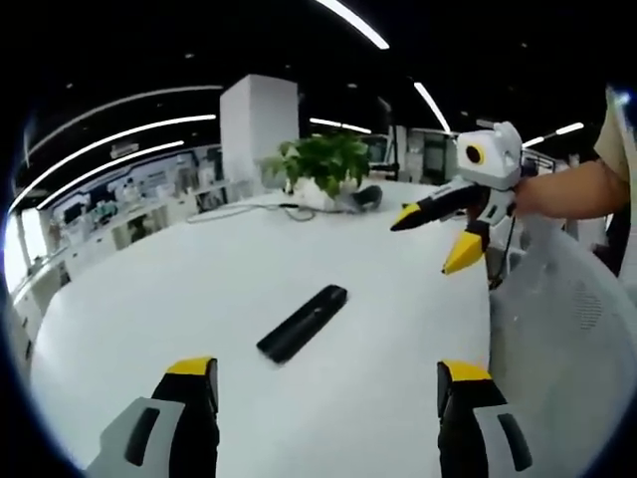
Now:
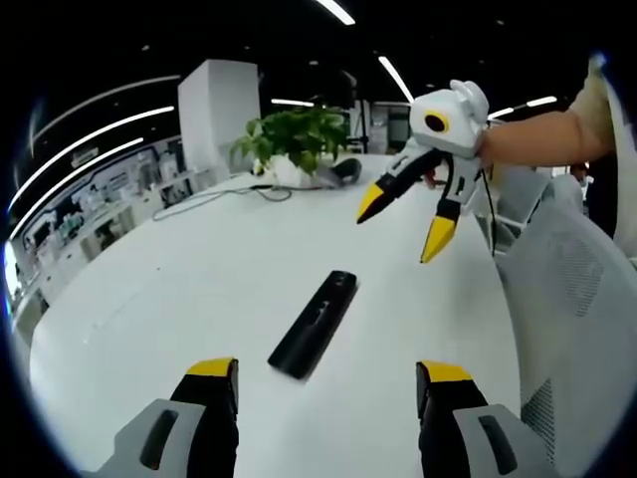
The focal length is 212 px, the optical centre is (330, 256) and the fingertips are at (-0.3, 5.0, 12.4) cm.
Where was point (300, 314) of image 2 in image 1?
[292, 314]
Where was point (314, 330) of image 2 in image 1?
[302, 327]
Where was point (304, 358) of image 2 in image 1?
[288, 348]
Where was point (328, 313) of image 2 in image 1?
[318, 316]
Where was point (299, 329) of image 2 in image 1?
[289, 325]
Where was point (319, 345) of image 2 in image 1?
[302, 340]
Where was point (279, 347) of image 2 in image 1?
[269, 335]
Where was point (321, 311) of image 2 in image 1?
[311, 314]
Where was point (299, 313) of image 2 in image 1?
[292, 313]
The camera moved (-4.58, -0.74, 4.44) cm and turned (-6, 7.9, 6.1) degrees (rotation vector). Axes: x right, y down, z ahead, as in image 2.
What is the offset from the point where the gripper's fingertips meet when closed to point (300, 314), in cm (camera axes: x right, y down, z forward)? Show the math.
Match in image 1: (292, 314)
Lens distortion: small
Corrected for the turn = (292, 314) rotated by (6, -7.9, -6.1) degrees = (268, 297)
Disparity in x = 268 − 300 = -32 px
Pixels from centre = 268 − 330 = -62 px
Depth = (focal length × move right − pixels from centre × move ahead) ÷ disparity = (212 × (-4.58) − (-62) × 4.44) ÷ (-32) = (-970.96 − (-275.28)) ÷ (-32) = -695.68 ÷ (-32) = 21.7 cm
Right of the camera ≈ -3.2 cm
Down from the camera ≈ 6.2 cm
Offset = (right, down, depth) − fingertips = (-3.2, 6.2, 21.7) − (-0.3, 5.0, 12.4) = (-2.9, 1.2, 9.3) cm
If I closed now, would that point be between the fingertips? no
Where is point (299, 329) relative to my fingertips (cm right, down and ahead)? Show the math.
Match in image 1: (289, 325)
Lens distortion: small
Corrected for the turn = (289, 325) rotated by (6, -7.9, -6.1) degrees = (266, 309)
Disparity in x = 266 − 299 = -33 px
Pixels from centre = 266 − 330 = -64 px
Depth = (focal length × move right − pixels from centre × move ahead) ÷ disparity = (212 × (-4.58) − (-64) × 4.44) ÷ (-33) = (-970.96 − (-284.16)) ÷ (-33) = -686.8 ÷ (-33) = 20.8 cm
Right of the camera ≈ -3.2 cm
Down from the camera ≈ 7.6 cm
Offset = (right, down, depth) − fingertips = (-3.2, 7.6, 20.8) − (-0.3, 5.0, 12.4) = (-2.9, 2.6, 8.4) cm
If I closed now, would that point be between the fingertips? no
